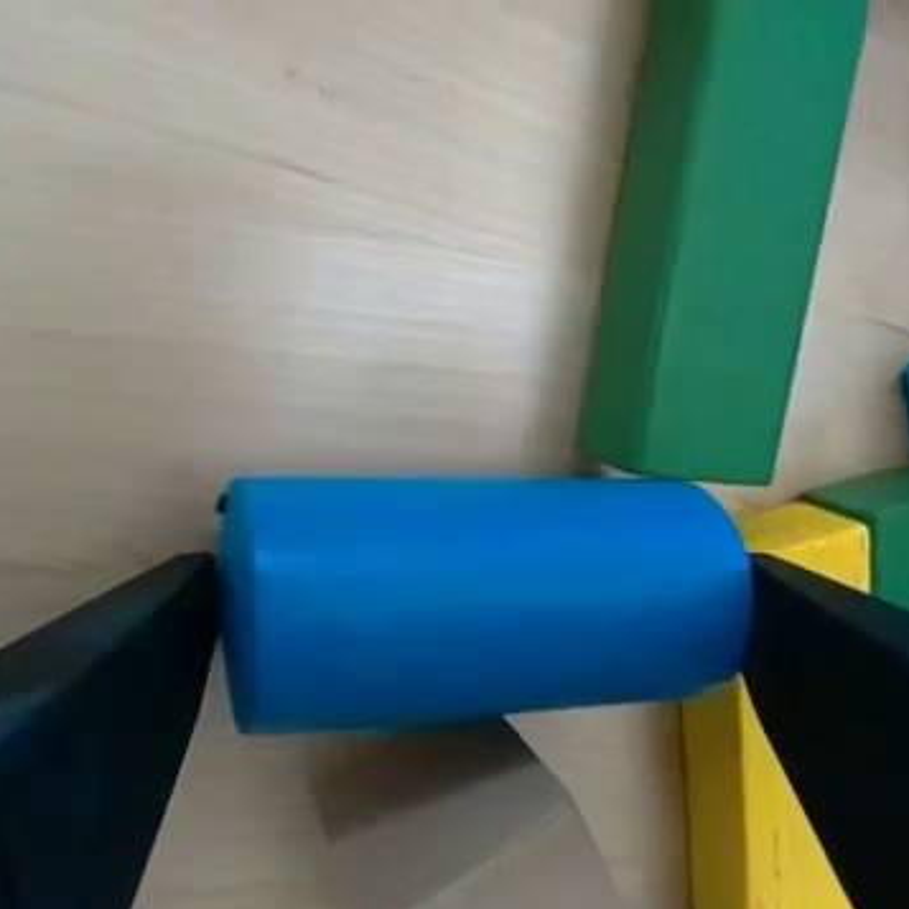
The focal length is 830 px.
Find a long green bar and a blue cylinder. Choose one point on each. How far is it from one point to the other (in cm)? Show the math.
Long green bar: at (721, 230), depth ≈ 10.4 cm
Blue cylinder: at (479, 604), depth ≈ 9.1 cm
Gap in the image plane ≈ 5.5 cm
Depth gap = 10.4 − 9.1 = 1.3 cm
Total distance = √(gap in the image plane² + depth gap²) = √(5.5² + 1.3²) = 5.7 cm
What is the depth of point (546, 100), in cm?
10.8
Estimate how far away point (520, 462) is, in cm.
11.7
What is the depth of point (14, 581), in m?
0.102
